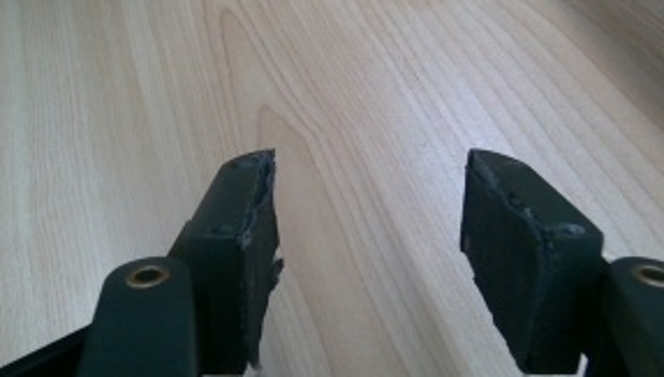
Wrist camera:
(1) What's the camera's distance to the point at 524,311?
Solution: 7.9 cm
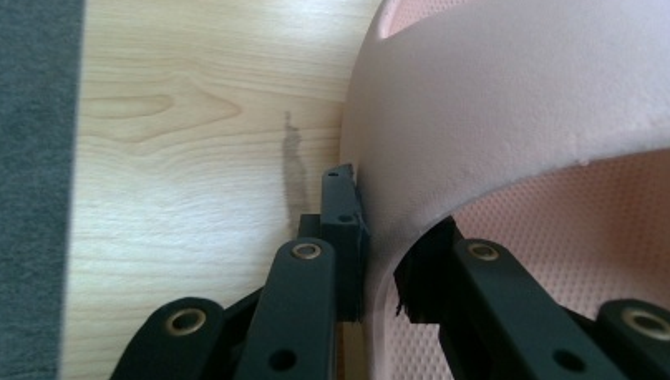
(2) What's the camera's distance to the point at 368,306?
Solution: 8.2 cm
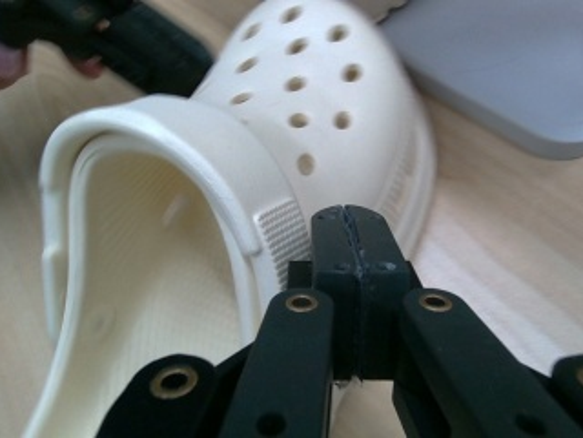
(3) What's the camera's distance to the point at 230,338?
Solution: 18.2 cm
